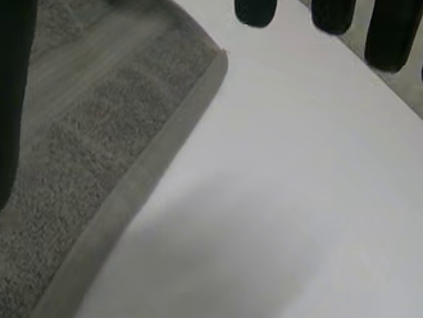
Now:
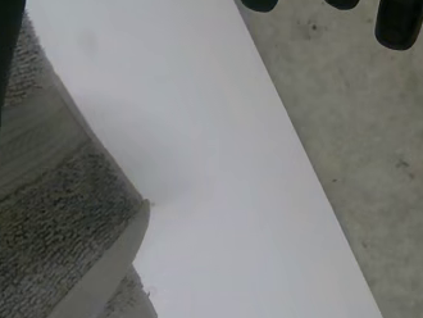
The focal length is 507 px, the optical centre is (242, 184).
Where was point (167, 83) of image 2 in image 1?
[286, 103]
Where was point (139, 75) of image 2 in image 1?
[261, 102]
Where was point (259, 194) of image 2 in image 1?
[397, 173]
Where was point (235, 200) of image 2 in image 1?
[375, 182]
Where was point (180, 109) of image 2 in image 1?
[303, 120]
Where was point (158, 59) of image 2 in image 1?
[272, 86]
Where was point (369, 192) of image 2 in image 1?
out of view
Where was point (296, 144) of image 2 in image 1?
[421, 125]
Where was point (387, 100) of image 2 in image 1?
out of view
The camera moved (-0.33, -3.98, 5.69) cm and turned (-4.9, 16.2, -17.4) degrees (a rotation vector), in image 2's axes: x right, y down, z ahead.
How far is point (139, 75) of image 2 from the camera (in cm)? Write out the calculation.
Match in image 1: (261, 102)
Lens distortion: small
Without the rotation = (261, 102) rotated by (4.9, -16.2, 17.4) degrees = (148, 42)
Disparity in y = 42 − 75 = -33 px
Pixels from centre = 42 − 184 = -142 px
Depth = (focal length × move down − pixels from centre × move ahead) / disparity = (507 × (-3.98) − (-142) × 5.69) / (-33) = (-2017.86 − (-807.98)) / (-33) = -1209.88 / (-33) = 36.7 cm
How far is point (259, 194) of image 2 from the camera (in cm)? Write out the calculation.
Match in image 1: (397, 173)
Lens distortion: small
Without the rotation = (397, 173) rotated by (4.9, -16.2, 17.4) degrees = (254, 155)
Disparity in y = 155 − 194 = -39 px
Pixels from centre = 155 − 184 = -29 px
Depth = (focal length × move down − pixels from centre × move ahead) / disparity = (507 × (-3.98) − (-29) × 5.69) / (-39) = (-2017.86 − (-165.01)) / (-39) = -1852.85 / (-39) = 47.5 cm
